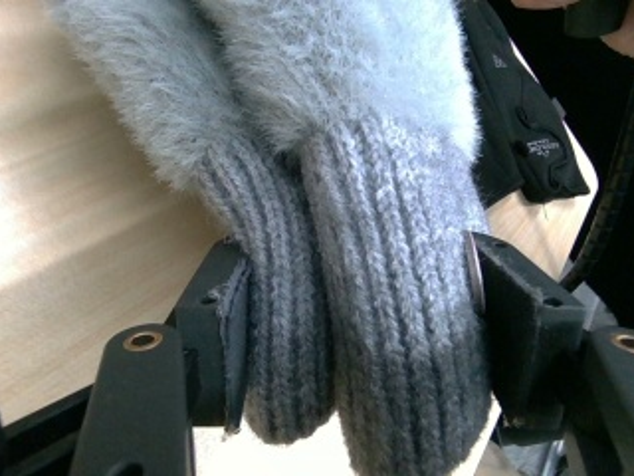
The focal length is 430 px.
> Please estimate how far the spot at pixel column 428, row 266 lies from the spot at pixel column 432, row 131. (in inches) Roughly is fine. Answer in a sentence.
In the real scene, the spot at pixel column 428, row 266 and the spot at pixel column 432, row 131 are separated by 1 inch, point to point.
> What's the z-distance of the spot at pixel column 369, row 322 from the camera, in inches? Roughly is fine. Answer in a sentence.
The picture puts the spot at pixel column 369, row 322 at a depth of 3 inches.
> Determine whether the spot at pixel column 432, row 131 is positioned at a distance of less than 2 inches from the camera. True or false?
False
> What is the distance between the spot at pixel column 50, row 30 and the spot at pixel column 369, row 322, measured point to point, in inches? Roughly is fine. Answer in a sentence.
The distance of the spot at pixel column 50, row 30 from the spot at pixel column 369, row 322 is about 6 inches.
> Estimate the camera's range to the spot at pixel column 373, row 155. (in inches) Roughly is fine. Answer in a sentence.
Seen from the camera, the spot at pixel column 373, row 155 lies at a depth of 3 inches.
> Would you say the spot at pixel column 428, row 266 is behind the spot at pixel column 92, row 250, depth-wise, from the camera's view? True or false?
False
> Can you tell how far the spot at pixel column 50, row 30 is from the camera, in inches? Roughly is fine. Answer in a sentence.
The z-distance from the camera to the spot at pixel column 50, row 30 is 6 inches.
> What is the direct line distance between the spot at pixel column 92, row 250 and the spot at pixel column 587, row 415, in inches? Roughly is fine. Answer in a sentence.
The 3D distance between the spot at pixel column 92, row 250 and the spot at pixel column 587, row 415 comes to 5 inches.
